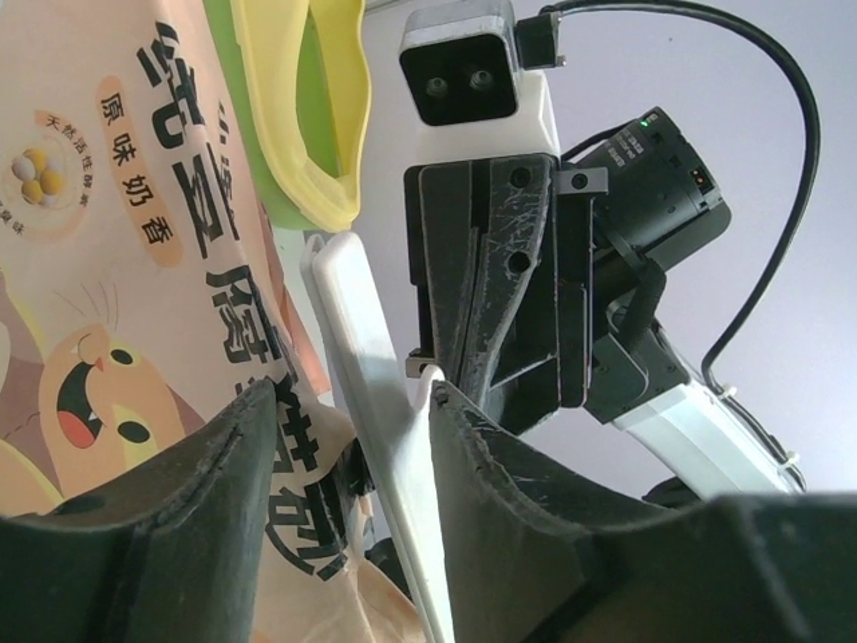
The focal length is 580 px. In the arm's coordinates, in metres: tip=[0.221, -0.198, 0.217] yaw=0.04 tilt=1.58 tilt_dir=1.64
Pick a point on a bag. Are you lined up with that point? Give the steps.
Bag: at (44, 253)
Spot straight below the gripper: (351, 392)
Offset right in the image ≈ -0.040 m
Offset up in the image ≈ 0.040 m
Image right, in the arm's axes = (cos(yaw), sin(yaw)) = (cos(0.04), sin(0.04)) = (0.999, 0.040)
Image up, in the arm's axes = (-sin(yaw), cos(yaw)) = (-0.040, 0.999)
Move = offset right × image right + offset up × image up = -0.040 × (0.999, 0.040) + 0.040 × (-0.040, 0.999) = (-0.042, 0.038) m
Target = tip + move = (0.221, -0.198) + (-0.042, 0.038) = (0.179, -0.160) m
Distance to move = √((-0.042)² + 0.038²) = 0.057 m
Lined up (within 0.02 m)? 0.057 ≥ 0.02, so no
